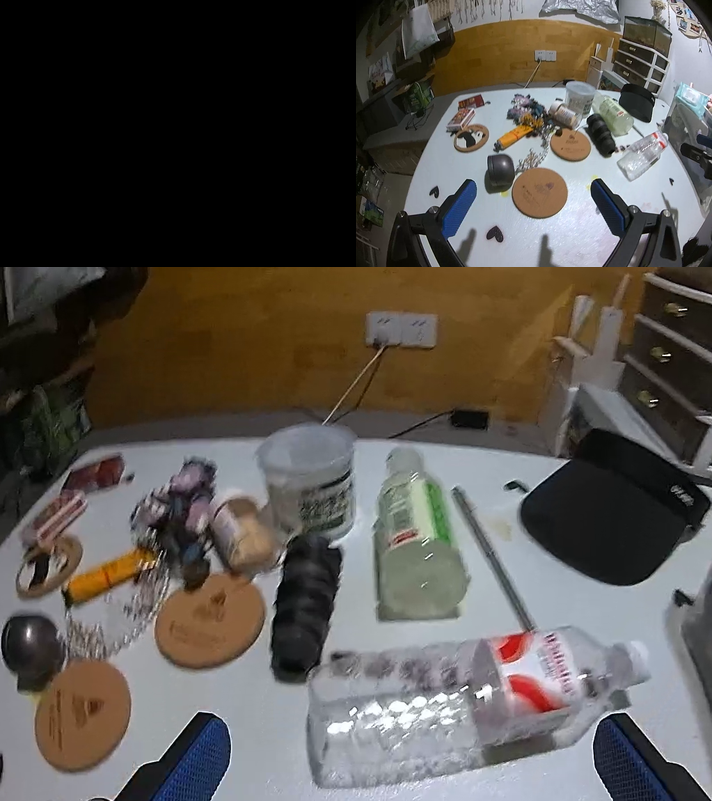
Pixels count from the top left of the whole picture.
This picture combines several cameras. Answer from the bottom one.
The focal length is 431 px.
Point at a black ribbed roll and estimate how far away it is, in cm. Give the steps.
Position in the image: (303, 603)
Edge pixels: (275, 601), (333, 613)
Apparent size = √((333 - 275)² + (613 - 601)²) = 59 px
Physical size ≈ 4.3 cm
Distance from the camera = focal length · physical size / apparent size = 431 · 4.3 / 59 = 31.4 cm
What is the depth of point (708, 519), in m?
0.47
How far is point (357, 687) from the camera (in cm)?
29.2
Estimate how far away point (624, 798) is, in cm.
8.6
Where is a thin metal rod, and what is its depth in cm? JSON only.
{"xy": [491, 558], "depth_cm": 38.6}
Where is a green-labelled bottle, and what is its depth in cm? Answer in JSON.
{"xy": [418, 547], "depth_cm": 30.6}
